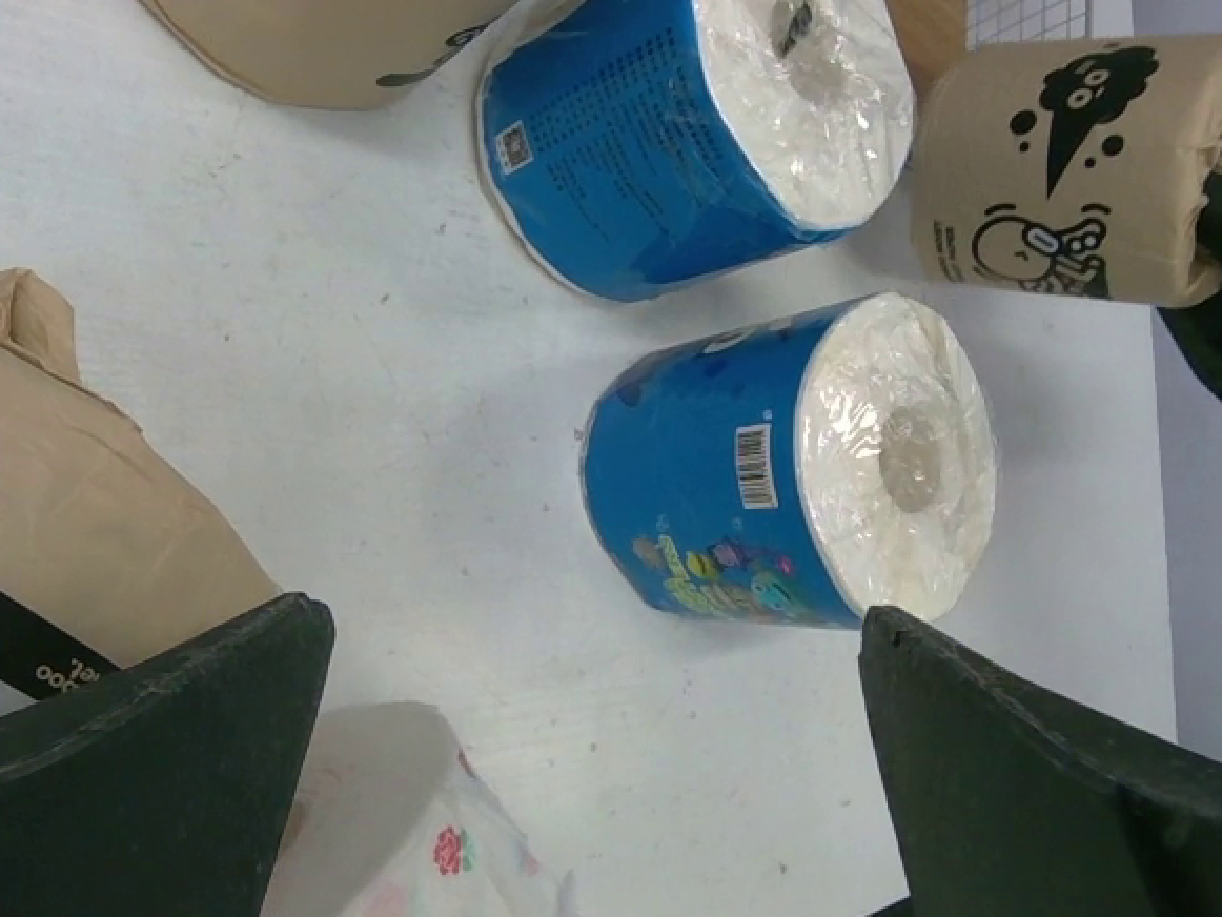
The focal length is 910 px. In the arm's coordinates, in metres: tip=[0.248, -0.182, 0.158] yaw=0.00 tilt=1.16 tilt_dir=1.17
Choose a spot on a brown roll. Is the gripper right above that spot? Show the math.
Brown roll: at (1082, 131)
Spot straight below the gripper: (264, 617)
Error right in the image ≈ 0.245 m
Error up in the image ≈ 0.185 m
Image right, in the arm's axes = (cos(yaw), sin(yaw)) = (cos(0.00), sin(0.00)) = (1.000, 0.000)
Image up, in the arm's axes = (-sin(yaw), cos(yaw)) = (0.000, 1.000)
Move = error right × image right + error up × image up = 0.245 × (1.000, 0.000) + 0.185 × (0.000, 1.000) = (0.245, 0.185) m
New position = tip + move = (0.248, -0.182) + (0.245, 0.185) = (0.493, 0.003) m
Length of the move = √(0.245² + 0.185²) = 0.307 m
Lined up (within 0.02 m)? 0.307 ≥ 0.02, so no
